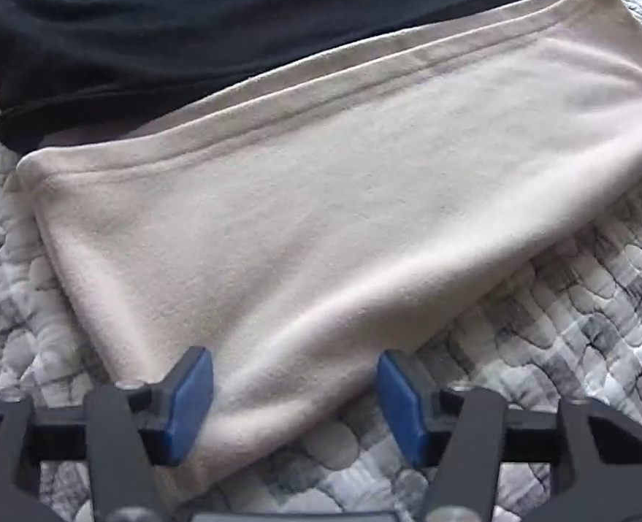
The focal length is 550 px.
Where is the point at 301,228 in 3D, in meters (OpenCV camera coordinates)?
(-0.007, -0.012, 0.199)

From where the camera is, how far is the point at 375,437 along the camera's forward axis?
168mm

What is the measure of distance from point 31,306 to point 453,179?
0.570ft

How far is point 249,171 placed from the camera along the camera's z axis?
20.6 cm

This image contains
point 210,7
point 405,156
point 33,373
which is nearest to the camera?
point 33,373

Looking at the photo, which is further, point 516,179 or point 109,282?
point 516,179

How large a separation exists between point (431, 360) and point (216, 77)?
143 mm

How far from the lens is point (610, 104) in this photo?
0.923 feet

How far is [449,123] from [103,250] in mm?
164

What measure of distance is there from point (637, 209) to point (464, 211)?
10.6 centimetres

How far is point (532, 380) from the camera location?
18.4cm

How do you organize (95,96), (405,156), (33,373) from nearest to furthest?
(33,373) → (95,96) → (405,156)

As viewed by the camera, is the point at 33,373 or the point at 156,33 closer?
the point at 33,373

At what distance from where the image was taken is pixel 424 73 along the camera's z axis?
260 millimetres

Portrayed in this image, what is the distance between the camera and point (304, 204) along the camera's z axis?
0.204 metres

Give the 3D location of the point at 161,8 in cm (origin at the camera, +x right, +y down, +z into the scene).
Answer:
(-8.1, -13.0, 25.2)

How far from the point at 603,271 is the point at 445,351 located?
0.292 ft

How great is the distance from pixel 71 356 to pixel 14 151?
9.5cm

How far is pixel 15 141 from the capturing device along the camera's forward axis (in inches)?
7.55

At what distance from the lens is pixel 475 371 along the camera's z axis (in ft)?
0.607

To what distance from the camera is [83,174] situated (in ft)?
0.589

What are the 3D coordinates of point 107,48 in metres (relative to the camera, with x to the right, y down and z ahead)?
(-0.096, -0.096, 0.221)

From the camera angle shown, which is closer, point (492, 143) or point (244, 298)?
point (244, 298)
